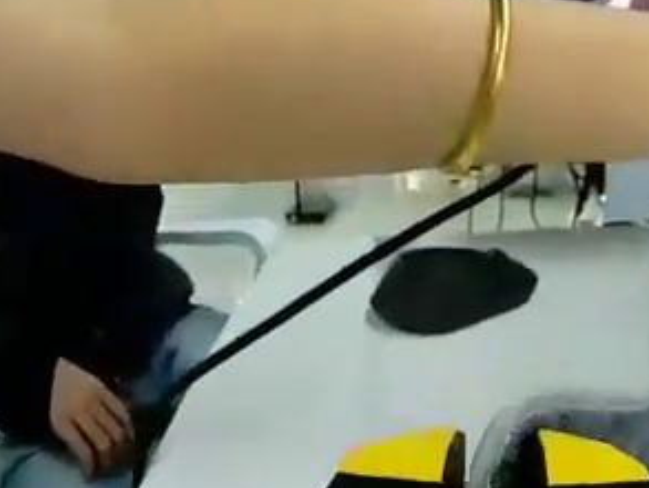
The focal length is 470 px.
Seen from the camera, the point at <211, 247> lies at a depth of 80 centimeters.
Looking at the point at <503, 61> and the point at <417, 353>, the one further back is the point at <417, 353>.
The distance between the lens and the point at <266, 353> is 25 centimeters.
Of the point at <224, 282> and the point at <306, 455>, the camera is closer to the point at <306, 455>.
From where the picture was taken, the point at <200, 451> is about 18 centimeters away.
